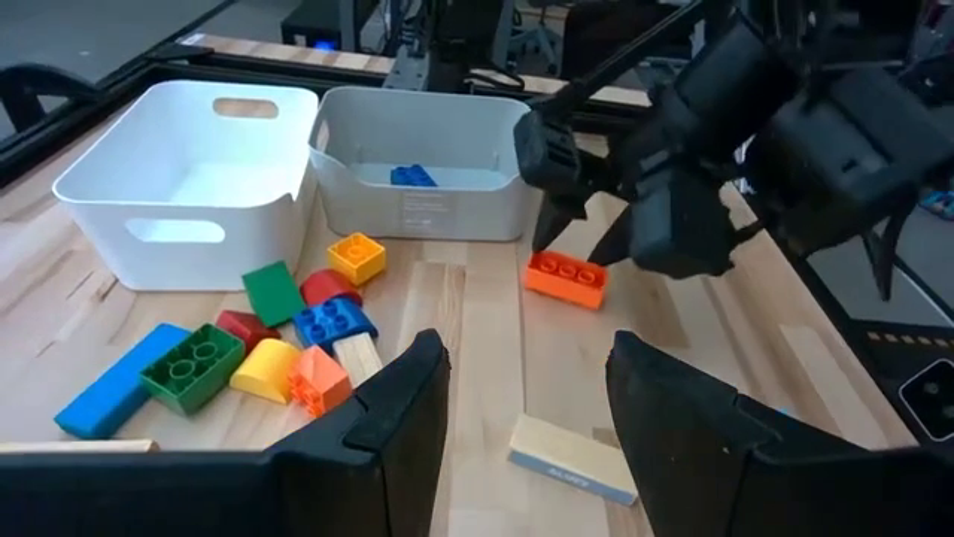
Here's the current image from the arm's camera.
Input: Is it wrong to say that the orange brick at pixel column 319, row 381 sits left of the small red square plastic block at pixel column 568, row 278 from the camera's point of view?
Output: no
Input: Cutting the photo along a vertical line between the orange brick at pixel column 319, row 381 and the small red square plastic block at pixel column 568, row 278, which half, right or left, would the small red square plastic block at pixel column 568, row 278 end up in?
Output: right
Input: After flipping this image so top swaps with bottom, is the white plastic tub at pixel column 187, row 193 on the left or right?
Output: left
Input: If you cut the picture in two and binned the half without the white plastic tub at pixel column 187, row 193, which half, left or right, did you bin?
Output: right
